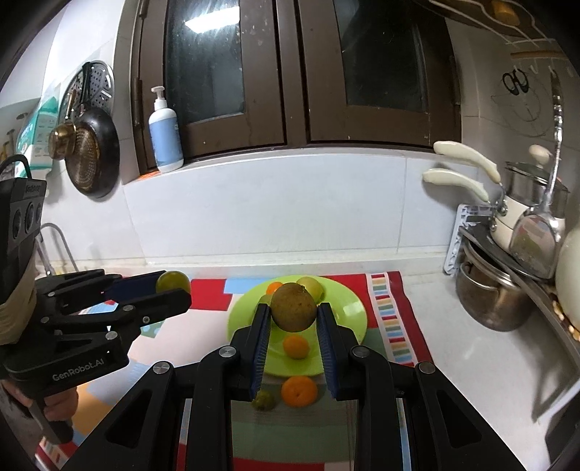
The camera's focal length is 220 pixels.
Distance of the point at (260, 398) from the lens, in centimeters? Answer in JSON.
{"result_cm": 21.6}
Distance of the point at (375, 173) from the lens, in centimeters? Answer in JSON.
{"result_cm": 36.1}
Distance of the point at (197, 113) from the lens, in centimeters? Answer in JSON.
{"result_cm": 38.3}
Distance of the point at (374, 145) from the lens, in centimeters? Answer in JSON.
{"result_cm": 39.2}
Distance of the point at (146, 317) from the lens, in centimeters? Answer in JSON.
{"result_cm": 11.0}
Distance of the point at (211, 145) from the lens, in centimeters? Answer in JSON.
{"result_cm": 41.1}
